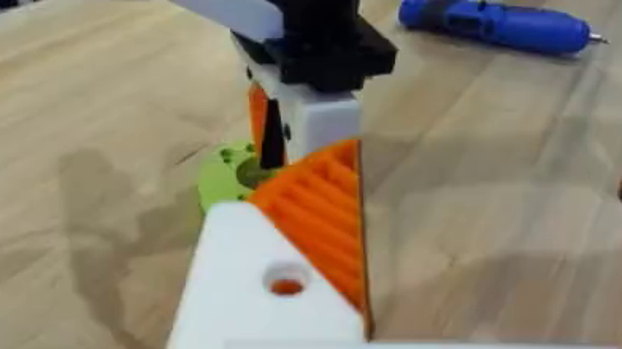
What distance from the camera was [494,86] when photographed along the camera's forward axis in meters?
0.550

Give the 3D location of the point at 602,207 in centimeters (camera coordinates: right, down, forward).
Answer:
(22.0, 2.5, 42.2)

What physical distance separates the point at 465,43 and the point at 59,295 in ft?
1.526

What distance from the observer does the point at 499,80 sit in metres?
0.561

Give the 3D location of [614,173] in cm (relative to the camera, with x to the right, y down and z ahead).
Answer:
(24.8, 0.0, 45.4)

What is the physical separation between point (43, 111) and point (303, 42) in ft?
0.948

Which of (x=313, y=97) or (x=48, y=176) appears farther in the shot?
(x=48, y=176)

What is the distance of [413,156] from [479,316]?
0.154 meters

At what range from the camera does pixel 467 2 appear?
61.0 centimetres

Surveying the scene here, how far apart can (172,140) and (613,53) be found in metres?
0.488

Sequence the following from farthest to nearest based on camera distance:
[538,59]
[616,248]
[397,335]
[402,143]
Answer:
[538,59] → [402,143] → [616,248] → [397,335]

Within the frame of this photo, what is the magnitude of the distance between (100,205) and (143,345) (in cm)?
11.9

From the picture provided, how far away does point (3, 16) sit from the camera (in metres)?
0.617

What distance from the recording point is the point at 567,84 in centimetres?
55.9

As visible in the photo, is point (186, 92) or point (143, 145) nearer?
point (143, 145)

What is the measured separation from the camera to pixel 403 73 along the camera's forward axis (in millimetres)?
561

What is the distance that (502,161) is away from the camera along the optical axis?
0.461 m

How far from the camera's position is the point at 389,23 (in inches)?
25.56

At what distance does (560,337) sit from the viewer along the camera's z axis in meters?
0.335

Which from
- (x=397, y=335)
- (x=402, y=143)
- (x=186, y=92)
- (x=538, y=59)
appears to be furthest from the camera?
(x=538, y=59)

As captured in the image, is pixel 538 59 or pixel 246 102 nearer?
pixel 246 102

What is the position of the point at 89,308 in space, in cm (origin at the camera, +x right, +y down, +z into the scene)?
(-12.4, 7.5, 34.4)
